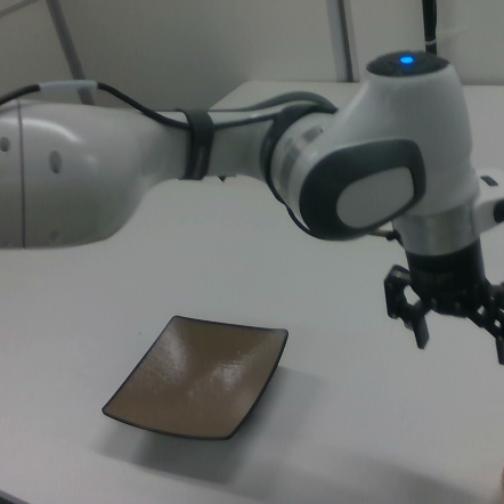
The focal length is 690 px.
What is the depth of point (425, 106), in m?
0.57
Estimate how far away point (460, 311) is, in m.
0.71
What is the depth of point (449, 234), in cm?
63.2
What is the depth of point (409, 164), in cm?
56.9
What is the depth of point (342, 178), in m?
0.56
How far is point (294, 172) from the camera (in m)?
0.58
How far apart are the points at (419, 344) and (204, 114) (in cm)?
36.2
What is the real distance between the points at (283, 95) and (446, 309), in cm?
28.0
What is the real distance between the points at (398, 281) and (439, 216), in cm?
14.4
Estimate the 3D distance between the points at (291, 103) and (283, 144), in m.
0.06
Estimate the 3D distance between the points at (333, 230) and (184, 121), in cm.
16.5
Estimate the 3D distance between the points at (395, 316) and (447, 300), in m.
0.07
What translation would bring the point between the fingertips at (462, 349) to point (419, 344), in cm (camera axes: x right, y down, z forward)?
-4.5, -0.3, 1.5
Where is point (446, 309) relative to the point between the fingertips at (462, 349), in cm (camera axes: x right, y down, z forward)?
-2.7, -4.9, -4.2
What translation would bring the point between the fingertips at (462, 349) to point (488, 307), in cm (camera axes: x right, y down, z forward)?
1.6, -5.2, -4.7
